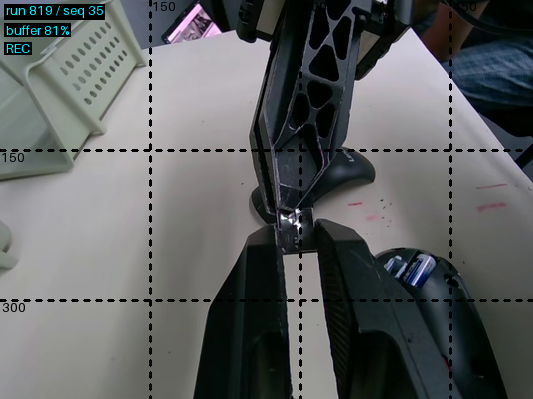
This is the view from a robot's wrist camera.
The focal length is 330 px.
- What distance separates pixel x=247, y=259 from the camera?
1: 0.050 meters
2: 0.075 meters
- 2: 0.075 meters
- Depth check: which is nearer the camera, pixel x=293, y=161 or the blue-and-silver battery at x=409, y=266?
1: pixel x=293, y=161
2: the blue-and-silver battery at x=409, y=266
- 1: pixel x=293, y=161
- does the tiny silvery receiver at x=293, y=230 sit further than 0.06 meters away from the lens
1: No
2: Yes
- 2: Yes
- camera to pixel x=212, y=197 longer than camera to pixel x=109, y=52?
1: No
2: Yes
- 1: No
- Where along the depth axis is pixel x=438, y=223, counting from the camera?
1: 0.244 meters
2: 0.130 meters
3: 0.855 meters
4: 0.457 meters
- 1: 0.244 meters
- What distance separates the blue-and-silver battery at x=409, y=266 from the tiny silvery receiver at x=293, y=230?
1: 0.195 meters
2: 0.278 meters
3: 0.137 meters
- 3: 0.137 meters
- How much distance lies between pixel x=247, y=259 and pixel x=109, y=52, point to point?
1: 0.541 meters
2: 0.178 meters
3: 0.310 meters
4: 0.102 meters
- 1: 0.541 meters
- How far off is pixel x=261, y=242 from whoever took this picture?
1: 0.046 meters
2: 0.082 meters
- 2: 0.082 meters
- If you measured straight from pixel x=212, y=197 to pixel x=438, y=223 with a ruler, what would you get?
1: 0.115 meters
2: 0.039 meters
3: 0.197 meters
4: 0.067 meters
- 3: 0.197 meters
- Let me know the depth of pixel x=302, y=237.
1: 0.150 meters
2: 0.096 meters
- 2: 0.096 meters
